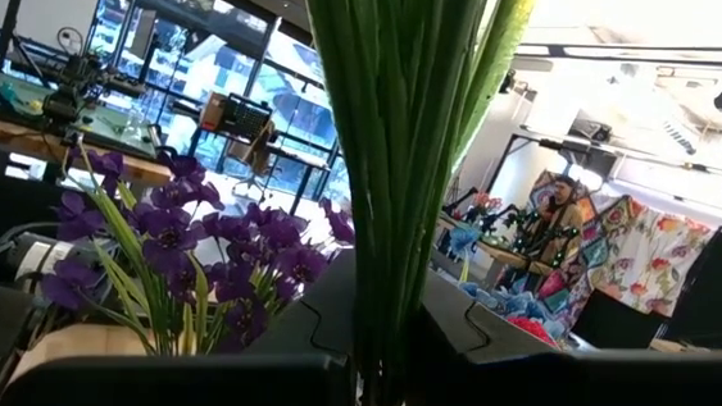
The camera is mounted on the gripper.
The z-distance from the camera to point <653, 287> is 4.25 m.
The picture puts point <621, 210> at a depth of 4.61 m.
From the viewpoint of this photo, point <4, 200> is 1.30 m away.
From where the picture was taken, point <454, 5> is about 0.07 m away.
